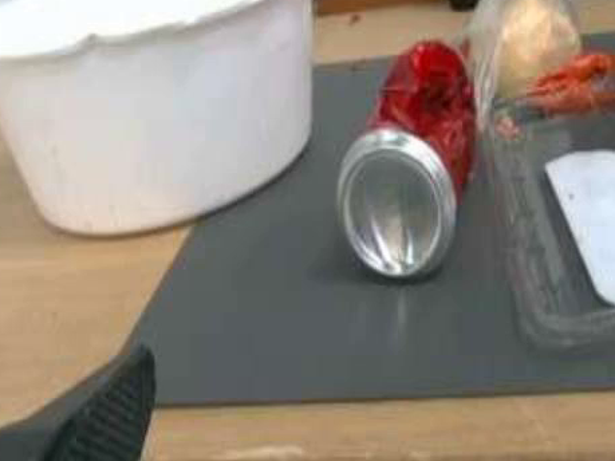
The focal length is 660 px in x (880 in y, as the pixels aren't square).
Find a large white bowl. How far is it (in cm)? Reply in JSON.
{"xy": [146, 85], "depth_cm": 34.6}
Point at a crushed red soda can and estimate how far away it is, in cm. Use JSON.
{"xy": [407, 176], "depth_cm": 29.0}
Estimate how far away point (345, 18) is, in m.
0.773
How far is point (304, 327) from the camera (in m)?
0.297
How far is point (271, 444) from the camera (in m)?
0.245
